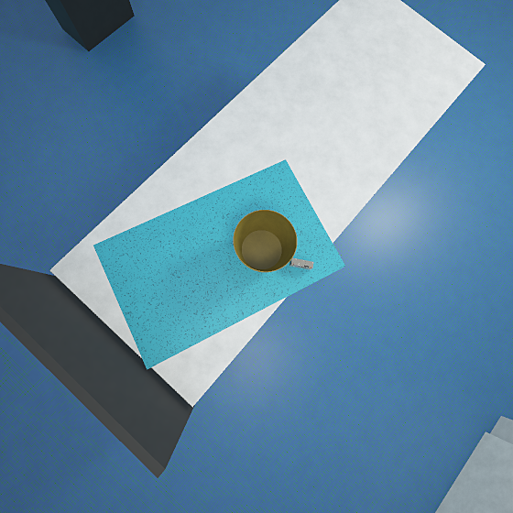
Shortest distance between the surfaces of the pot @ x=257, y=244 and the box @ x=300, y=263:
2 cm
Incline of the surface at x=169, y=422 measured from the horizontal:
90 deg
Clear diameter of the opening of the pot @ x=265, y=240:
18 cm
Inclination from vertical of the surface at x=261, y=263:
89 deg
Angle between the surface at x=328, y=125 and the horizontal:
0 deg
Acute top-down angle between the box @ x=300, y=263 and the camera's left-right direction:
10 deg
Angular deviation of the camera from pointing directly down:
12 deg
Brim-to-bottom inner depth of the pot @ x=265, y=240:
12 cm
